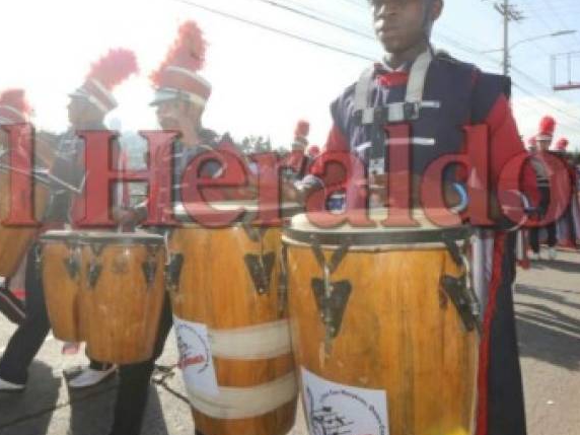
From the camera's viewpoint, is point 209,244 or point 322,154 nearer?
point 209,244

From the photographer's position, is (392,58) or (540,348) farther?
(540,348)

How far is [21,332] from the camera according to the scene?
3546 mm

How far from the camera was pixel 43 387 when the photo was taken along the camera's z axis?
3.74 metres

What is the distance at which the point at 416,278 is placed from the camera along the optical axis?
1.47 meters

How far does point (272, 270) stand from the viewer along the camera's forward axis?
202 centimetres

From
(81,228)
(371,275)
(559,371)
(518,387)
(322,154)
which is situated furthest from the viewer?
(559,371)

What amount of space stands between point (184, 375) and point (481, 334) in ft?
3.69

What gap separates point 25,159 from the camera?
3973mm

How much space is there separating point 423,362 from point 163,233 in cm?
154

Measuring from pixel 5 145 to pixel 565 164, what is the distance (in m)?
9.25

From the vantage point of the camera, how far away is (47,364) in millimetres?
4197

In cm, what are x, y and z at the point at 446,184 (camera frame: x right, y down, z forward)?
(55, -12, 199)

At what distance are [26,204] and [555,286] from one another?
6444 mm

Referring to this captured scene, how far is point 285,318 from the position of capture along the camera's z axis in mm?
2062

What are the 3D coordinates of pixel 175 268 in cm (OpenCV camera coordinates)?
(-46, 20, 213)

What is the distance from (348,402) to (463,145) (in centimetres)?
101

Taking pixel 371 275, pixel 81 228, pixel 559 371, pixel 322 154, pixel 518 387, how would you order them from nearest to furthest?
pixel 371 275, pixel 518 387, pixel 322 154, pixel 81 228, pixel 559 371

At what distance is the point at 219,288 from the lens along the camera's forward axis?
2.00m

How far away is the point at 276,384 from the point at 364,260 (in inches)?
32.5

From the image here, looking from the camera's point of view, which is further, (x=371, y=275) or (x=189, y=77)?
(x=189, y=77)

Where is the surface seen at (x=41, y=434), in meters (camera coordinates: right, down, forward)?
(-1.44, 1.26, 3.07)

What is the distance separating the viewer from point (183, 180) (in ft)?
9.14
